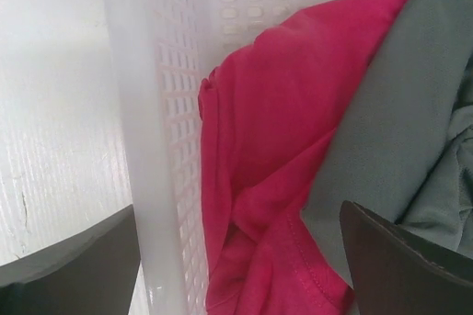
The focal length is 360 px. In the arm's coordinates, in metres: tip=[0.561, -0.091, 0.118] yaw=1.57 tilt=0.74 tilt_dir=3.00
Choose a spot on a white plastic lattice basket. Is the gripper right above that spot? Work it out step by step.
White plastic lattice basket: at (182, 8)
Going straight down, the gripper lands at: (233, 202)
Offset right in the picture ≈ -0.022 m
Offset up in the picture ≈ 0.093 m
Picture right, in the arm's axes = (cos(yaw), sin(yaw)) = (cos(1.57), sin(1.57)) = (0.001, 1.000)
Picture up, in the arm's axes = (-sin(yaw), cos(yaw)) = (-1.000, 0.001)
Move = offset right × picture right + offset up × picture up = -0.022 × (0.001, 1.000) + 0.093 × (-1.000, 0.001) = (-0.093, -0.022) m
New position = tip + move = (0.561, -0.091) + (-0.093, -0.022) = (0.468, -0.113) m
Length of the move = √((-0.093)² + (-0.022)²) = 0.096 m
Lined up (within 0.02 m)? 0.096 ≥ 0.02, so no
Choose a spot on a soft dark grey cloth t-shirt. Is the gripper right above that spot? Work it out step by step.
Soft dark grey cloth t-shirt: at (433, 148)
Going straight down, the gripper lands at: (233, 202)
Offset right in the picture ≈ 0.101 m
Offset up in the picture ≈ 0.026 m
Picture right, in the arm's axes = (cos(yaw), sin(yaw)) = (cos(1.57), sin(1.57)) = (0.001, 1.000)
Picture up, in the arm's axes = (-sin(yaw), cos(yaw)) = (-1.000, 0.001)
Move = offset right × picture right + offset up × picture up = 0.101 × (0.001, 1.000) + 0.026 × (-1.000, 0.001) = (-0.026, 0.101) m
New position = tip + move = (0.561, -0.091) + (-0.026, 0.101) = (0.535, 0.010) m
Length of the move = √((-0.026)² + 0.101²) = 0.104 m
Lined up (within 0.02 m)? 0.104 ≥ 0.02, so no
